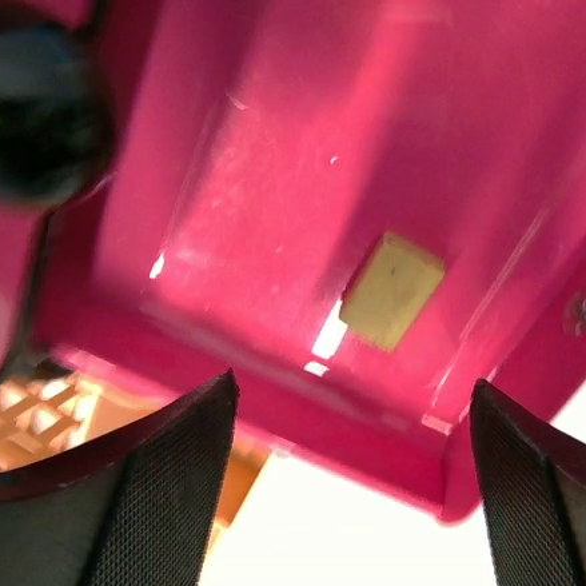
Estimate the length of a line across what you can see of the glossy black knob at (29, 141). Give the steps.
True size ≈ 2.6 cm
Endpoints: (29, 28), (29, 204)
Apparent size = 204 - 28 = 176 px
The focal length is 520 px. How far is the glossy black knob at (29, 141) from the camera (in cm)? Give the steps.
Depth = focal length * true size / apparent size = 520 * 2.6 / 176 = 7.7 cm
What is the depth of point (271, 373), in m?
0.191
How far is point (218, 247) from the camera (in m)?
0.178
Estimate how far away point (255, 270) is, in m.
0.180
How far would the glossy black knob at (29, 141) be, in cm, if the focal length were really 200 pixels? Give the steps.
Depth = focal length * true size / apparent size = 200 * 2.6 / 176 = 3.0 cm
